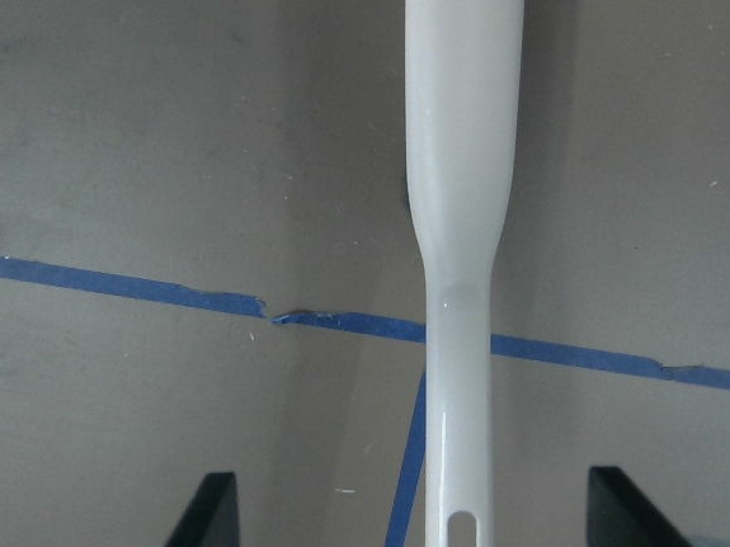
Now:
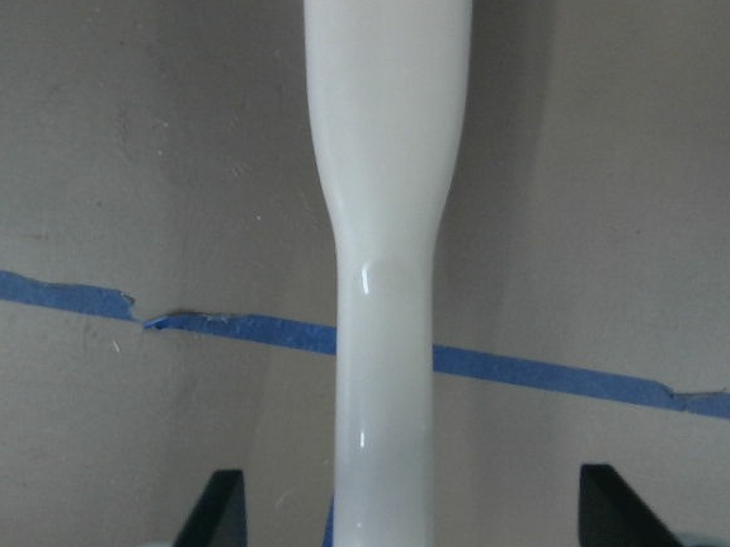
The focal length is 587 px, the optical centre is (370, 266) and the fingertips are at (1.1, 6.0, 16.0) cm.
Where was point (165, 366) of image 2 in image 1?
[286, 350]
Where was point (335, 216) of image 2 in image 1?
[425, 254]
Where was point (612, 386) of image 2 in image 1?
[616, 362]
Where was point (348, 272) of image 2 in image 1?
[434, 294]
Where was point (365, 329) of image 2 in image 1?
[446, 337]
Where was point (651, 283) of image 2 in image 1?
[646, 285]
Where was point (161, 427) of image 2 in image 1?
[282, 394]
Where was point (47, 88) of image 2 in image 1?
[206, 153]
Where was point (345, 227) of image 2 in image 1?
[432, 262]
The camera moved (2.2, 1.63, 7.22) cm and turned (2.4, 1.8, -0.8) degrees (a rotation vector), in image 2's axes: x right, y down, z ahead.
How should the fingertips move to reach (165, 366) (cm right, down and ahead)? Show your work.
Match in image 1: (286, 350)
Lens distortion: small
Corrected for the turn = (286, 350) rotated by (-2.4, -1.8, 0.8) degrees = (265, 374)
Disparity in x = 265 - 165 = 100 px
Pixels from centre = 265 - 370 = -105 px
Depth = (focal length · move right - pixels from centre · move ahead) / disparity = (587 · 2.2 - (-105) · 7.22) / 100 = (1291.4 - (-758.1)) / 100 = 2049.5 / 100 = 20.5 cm
Right of the camera = (x - centre x) · depth / focal length = (165 - 370) · 20.5 / 587 = -7.2 cm
Down from the camera = (y - centre y) · depth / focal length = (366 - 266) · 20.5 / 587 = 3.5 cm
From the fingertips = (right, down, depth) - fingertips = (-7.2, 3.5, 20.5) - (1.1, 6.0, 16.0) = (-8.3, -2.5, 4.5) cm
Between the fingers? no
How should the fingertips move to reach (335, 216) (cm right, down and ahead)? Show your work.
Match in image 1: (425, 254)
Lens distortion: small
Corrected for the turn = (425, 254) rotated by (-2.4, -1.8, 0.8) degrees = (406, 279)
Disparity in x = 406 - 335 = 71 px
Pixels from centre = 406 - 370 = 36 px
Depth = (focal length · move right - pixels from centre · move ahead) / disparity = (587 · 2.2 - 36 · 7.22) / 71 = (1291.4 - 259.92) / 71 = 1031.48 / 71 = 14.5 cm
Right of the camera = (x - centre x) · depth / focal length = (335 - 370) · 14.5 / 587 = -0.9 cm
Down from the camera = (y - centre y) · depth / focal length = (216 - 266) · 14.5 / 587 = -1.2 cm
From the fingertips = (right, down, depth) - fingertips = (-0.9, -1.2, 14.5) - (1.1, 6.0, 16.0) = (-2.0, -7.2, -1.5) cm
Between the fingers? no
